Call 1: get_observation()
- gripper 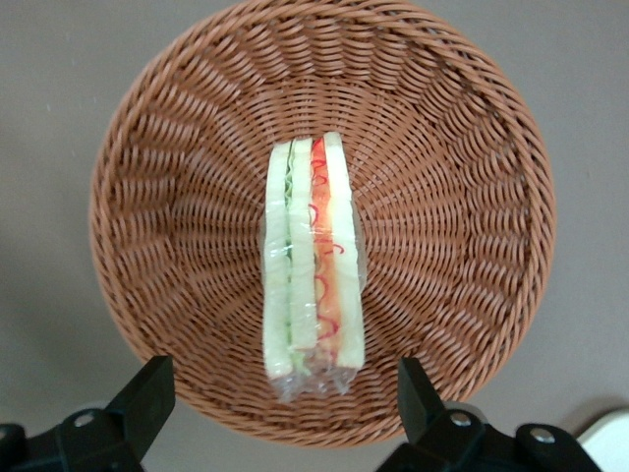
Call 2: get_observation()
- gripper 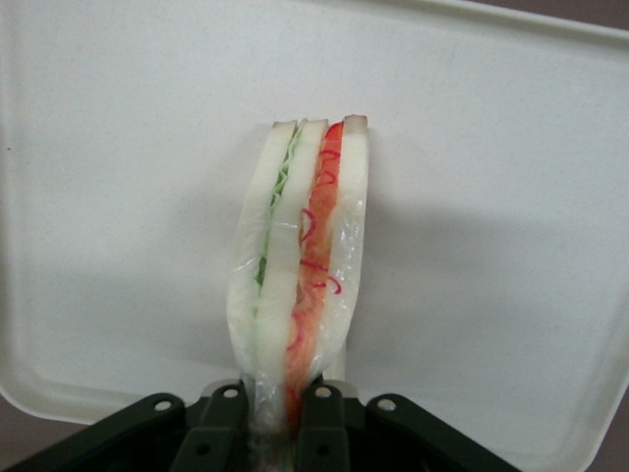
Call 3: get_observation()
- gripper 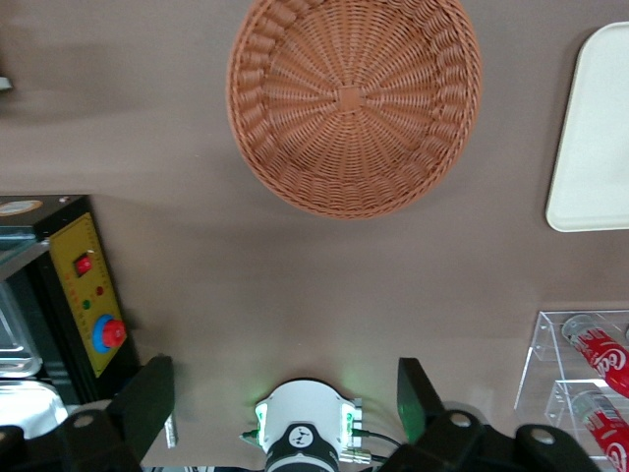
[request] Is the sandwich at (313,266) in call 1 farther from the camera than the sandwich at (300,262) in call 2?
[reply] yes
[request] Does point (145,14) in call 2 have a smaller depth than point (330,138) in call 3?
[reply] yes
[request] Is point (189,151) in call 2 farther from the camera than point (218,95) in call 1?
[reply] no
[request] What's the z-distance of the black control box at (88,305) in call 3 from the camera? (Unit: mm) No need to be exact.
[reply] about 556 mm
